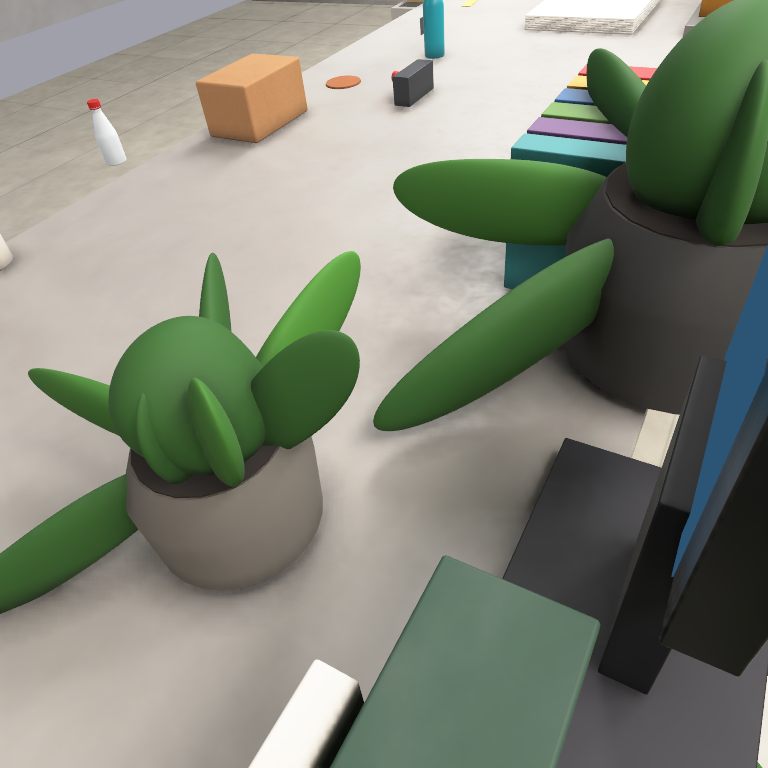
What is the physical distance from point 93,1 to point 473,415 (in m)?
8.293

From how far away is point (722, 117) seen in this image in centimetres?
54.2

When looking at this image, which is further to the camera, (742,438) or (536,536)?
(536,536)

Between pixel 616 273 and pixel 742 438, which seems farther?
pixel 616 273

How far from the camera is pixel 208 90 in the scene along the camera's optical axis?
1.434 meters

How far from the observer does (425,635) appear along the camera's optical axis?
213 millimetres

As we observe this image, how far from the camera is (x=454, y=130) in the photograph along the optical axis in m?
1.422

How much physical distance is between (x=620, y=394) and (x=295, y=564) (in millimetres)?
424

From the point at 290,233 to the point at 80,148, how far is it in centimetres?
348.0

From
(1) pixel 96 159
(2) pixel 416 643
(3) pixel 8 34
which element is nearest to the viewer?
(2) pixel 416 643

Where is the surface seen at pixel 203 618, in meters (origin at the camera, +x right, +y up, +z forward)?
(-0.175, -0.228, 0.601)

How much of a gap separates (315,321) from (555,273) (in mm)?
261

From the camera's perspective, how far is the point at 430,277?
99.4cm

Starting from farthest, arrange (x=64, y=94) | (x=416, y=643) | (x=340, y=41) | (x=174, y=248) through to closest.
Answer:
(x=340, y=41), (x=64, y=94), (x=174, y=248), (x=416, y=643)

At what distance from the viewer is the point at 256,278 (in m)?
1.037

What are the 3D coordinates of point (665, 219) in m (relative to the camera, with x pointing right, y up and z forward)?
(0.291, 0.170, 0.639)

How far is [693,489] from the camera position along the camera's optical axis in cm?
35.3

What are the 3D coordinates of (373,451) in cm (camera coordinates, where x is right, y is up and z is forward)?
(-1.3, -8.0, 73.7)

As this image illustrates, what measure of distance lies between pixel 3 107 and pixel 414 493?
5394 mm

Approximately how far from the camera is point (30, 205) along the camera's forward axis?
334.5 centimetres

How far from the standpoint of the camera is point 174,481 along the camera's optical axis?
1.761 feet

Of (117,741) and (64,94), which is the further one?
(64,94)

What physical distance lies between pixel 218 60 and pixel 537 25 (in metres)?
3.951
